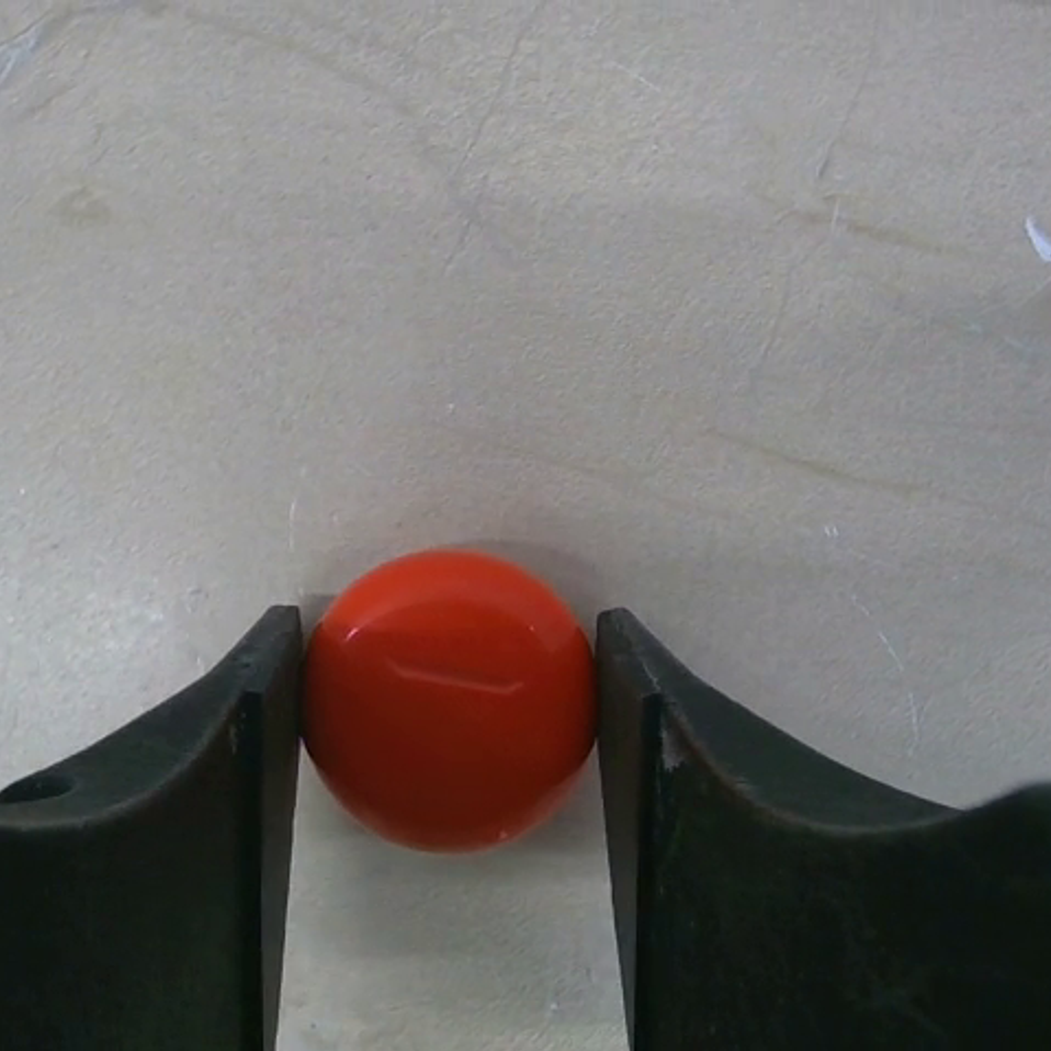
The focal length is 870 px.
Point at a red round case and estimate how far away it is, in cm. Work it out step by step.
Location: (448, 714)
Edges: (449, 549), (449, 850)
Size in pixels = 850 - 549 = 301 px
True size ≈ 4.7 cm
Distance from the camera = focal length × true size / size in pixels = 870 × 4.7 / 301 = 13.6 cm
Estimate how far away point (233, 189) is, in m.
0.15
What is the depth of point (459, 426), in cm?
15.5
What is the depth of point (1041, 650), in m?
0.15
